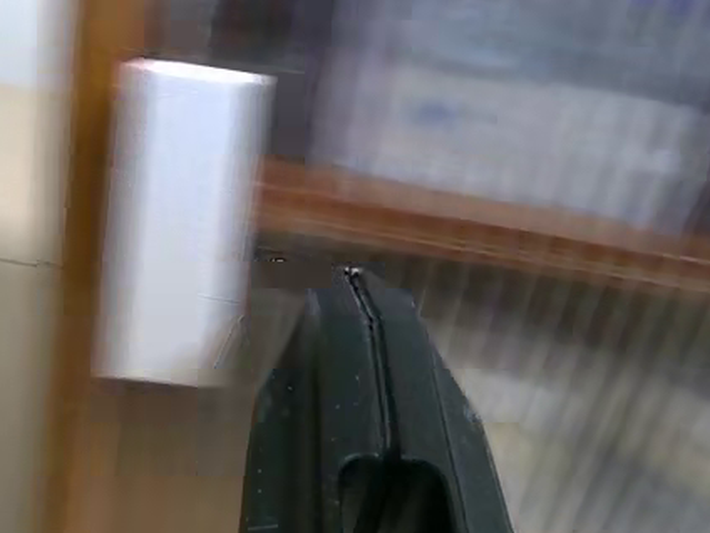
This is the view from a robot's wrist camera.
Operator: depth of pixel <267, 393>
[centimetres] Round it. Tell me briefly.
Robot: 8 cm or so.
Operator: depth of pixel <419, 495>
[centimetres] Round it. Tell me briefly.
Robot: 7 cm or so.
Operator: depth of pixel <123, 205>
[centimetres] Round it. Tell me briefly.
Robot: 10 cm or so.
Operator: depth of pixel <208, 354>
[centimetres] Round it. Tell me briefly.
Robot: 11 cm or so.
Operator: depth of pixel <288, 518>
[centimetres] Round it. Tell me briefly.
Robot: 7 cm or so.
Operator: depth of pixel <221, 245>
[centimetres] Round it. Tell me briefly.
Robot: 11 cm or so.
